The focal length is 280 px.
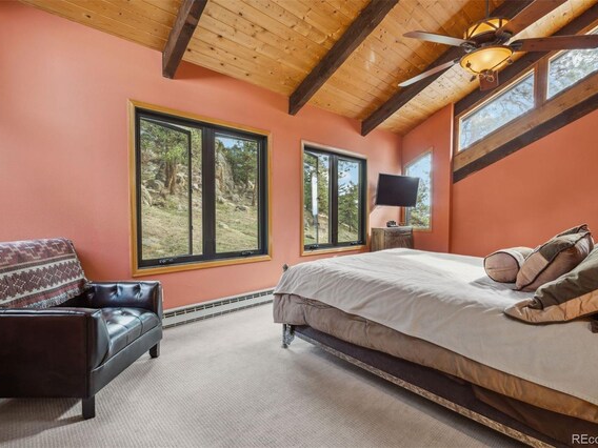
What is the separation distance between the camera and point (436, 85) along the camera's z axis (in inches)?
175

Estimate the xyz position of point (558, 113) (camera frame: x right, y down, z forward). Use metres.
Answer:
(3.57, -1.53, 3.82)

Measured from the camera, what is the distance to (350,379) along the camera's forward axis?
79.4 inches

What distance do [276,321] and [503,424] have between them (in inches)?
64.2

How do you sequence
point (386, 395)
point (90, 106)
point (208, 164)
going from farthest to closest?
point (208, 164) > point (90, 106) > point (386, 395)

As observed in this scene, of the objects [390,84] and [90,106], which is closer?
[90,106]

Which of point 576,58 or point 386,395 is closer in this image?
point 386,395

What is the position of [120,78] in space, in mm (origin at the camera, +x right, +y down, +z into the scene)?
(-1739, -1423, 2776)

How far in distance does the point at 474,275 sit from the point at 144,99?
3433 mm

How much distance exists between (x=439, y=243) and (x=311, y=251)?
8.16ft

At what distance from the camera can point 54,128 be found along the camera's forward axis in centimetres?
247

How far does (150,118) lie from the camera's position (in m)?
3.05

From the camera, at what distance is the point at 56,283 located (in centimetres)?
212

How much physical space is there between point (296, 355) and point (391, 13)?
377cm

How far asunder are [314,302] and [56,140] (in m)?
2.61

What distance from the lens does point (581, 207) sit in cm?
363

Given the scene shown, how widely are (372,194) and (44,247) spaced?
457cm

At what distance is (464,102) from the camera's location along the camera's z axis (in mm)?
4865

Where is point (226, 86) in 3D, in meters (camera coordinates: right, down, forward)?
(-0.88, -1.69, 3.48)

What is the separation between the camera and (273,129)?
3909 millimetres

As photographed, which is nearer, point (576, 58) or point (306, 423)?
point (306, 423)

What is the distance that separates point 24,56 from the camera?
7.72 ft

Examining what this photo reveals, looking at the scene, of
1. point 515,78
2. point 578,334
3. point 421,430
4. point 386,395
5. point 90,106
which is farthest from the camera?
point 515,78
